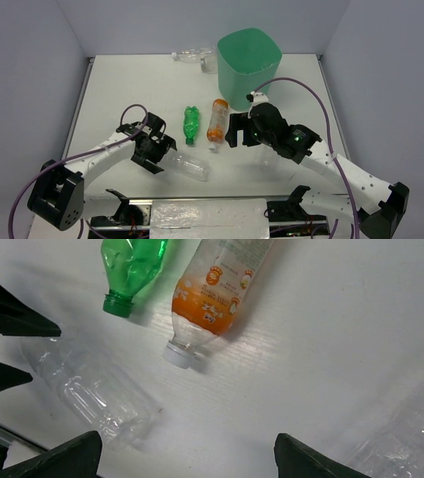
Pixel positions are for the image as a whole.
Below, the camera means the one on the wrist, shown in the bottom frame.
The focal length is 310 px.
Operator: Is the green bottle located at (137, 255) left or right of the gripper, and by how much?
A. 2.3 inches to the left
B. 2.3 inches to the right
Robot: A.
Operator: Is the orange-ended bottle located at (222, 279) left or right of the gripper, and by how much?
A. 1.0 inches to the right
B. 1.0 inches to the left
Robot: A.
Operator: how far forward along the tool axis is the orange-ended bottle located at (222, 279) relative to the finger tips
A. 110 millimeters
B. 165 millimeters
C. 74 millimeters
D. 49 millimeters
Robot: B.
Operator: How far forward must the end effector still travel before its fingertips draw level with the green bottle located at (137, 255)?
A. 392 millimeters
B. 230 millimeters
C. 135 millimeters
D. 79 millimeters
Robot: B.
